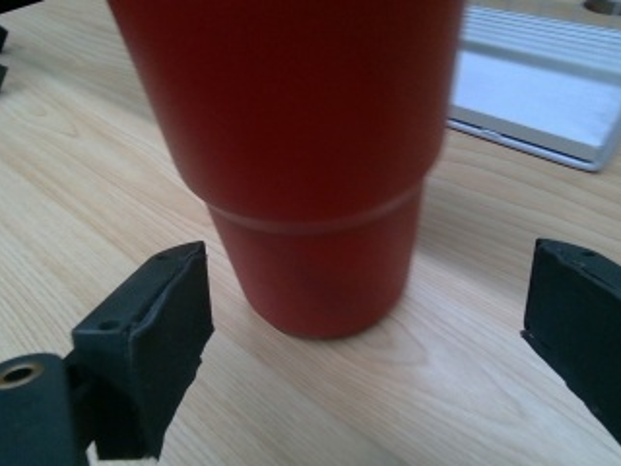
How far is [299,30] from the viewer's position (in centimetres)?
7.9

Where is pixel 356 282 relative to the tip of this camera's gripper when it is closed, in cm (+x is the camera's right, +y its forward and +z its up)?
(0.1, 2.7, -1.0)

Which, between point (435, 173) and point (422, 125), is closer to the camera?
point (422, 125)

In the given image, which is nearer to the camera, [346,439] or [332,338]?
[346,439]

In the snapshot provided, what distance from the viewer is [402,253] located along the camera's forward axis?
0.147 metres

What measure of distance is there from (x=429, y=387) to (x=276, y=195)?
0.089 metres

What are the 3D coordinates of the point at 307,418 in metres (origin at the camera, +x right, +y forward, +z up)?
(-0.001, 0.142, -0.063)

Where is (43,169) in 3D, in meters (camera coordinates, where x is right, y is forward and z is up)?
(-0.160, 0.260, 0.038)

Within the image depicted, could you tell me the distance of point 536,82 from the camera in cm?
25.5

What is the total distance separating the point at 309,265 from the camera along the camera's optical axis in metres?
0.129

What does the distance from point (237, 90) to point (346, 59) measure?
24 mm

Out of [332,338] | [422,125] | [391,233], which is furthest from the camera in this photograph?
[332,338]

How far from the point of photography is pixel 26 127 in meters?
0.298

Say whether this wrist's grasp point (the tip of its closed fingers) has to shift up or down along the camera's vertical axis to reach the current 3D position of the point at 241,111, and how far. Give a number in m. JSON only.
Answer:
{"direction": "up", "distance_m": 0.033}

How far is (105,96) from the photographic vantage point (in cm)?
32.0

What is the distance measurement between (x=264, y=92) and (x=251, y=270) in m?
0.069

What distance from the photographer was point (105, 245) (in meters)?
0.211

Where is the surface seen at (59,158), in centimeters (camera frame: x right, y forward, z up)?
(-15.5, 26.8, 4.6)

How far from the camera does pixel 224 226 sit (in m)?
0.132

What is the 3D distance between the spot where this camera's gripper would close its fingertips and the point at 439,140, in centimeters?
4.0

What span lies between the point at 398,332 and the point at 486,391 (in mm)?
36

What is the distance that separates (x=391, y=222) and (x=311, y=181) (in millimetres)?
34

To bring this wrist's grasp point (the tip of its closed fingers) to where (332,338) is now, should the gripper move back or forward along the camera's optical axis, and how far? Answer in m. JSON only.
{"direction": "forward", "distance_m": 0.050}

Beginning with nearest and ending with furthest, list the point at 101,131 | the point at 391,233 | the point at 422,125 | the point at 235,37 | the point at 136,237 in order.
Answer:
the point at 235,37, the point at 422,125, the point at 391,233, the point at 136,237, the point at 101,131

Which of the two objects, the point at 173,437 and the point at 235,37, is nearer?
the point at 235,37

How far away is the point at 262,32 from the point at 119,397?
67 millimetres

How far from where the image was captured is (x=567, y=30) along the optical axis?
0.303 meters
